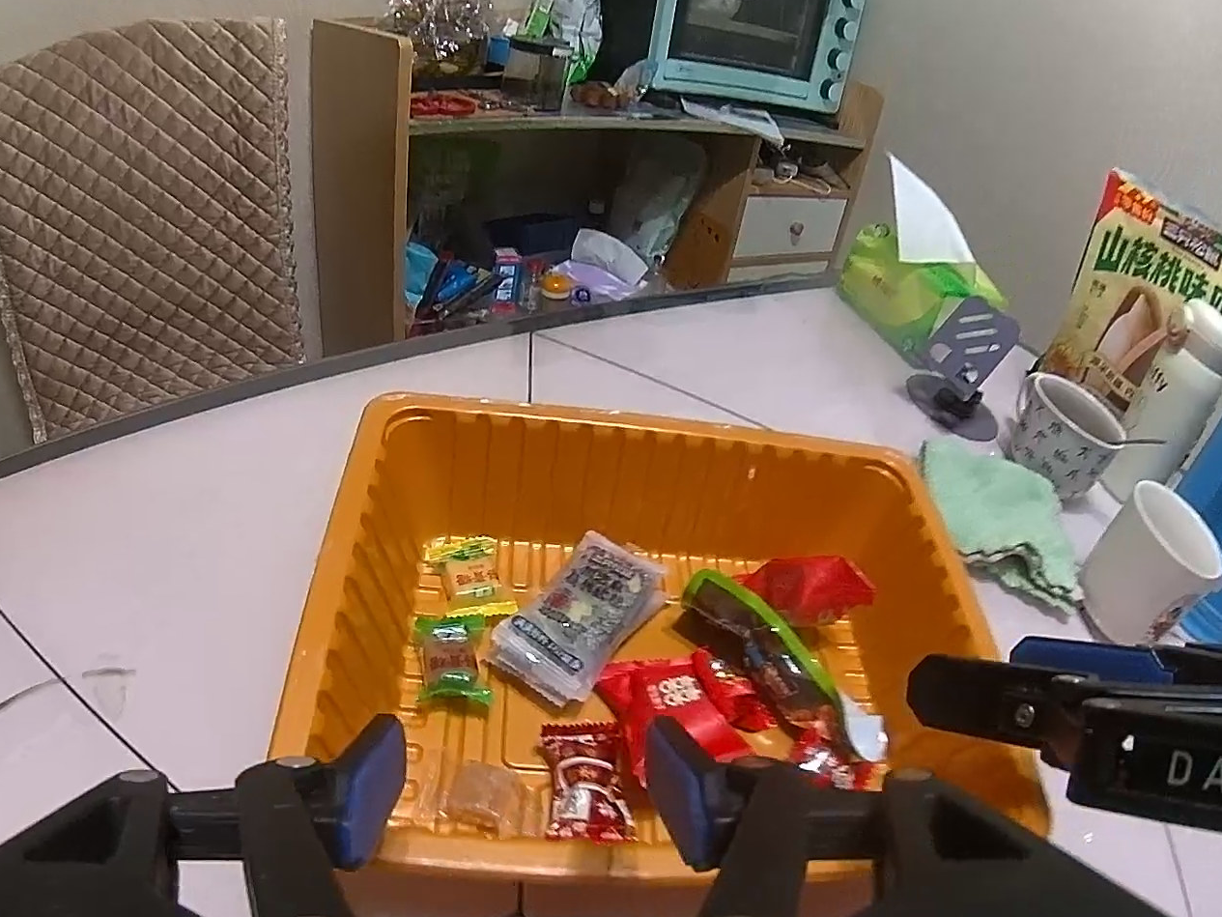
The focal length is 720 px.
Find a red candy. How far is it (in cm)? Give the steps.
Location: (806, 590)
Opposite edges: (805, 556), (809, 626)
Apparent size = √((809 − 805)² + (626 − 556)²) = 70 px
Physical size ≈ 3.1 cm
Depth = focal length × physical size ÷ apparent size = 720 × 3.1 ÷ 70 = 31.9 cm
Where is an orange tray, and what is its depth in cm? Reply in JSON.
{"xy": [693, 495], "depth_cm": 34.5}
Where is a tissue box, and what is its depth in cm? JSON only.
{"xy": [908, 298], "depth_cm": 53.8}
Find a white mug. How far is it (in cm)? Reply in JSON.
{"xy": [1064, 433], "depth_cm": 40.5}
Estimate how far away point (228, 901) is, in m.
0.227
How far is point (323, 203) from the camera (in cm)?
106.2
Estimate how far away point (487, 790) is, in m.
0.258
